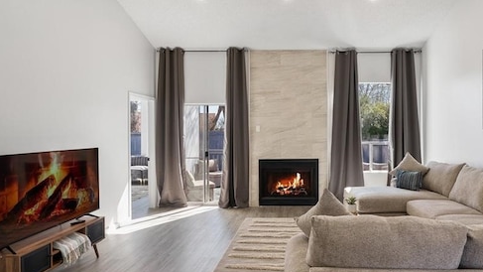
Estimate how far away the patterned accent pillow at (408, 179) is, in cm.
509.0
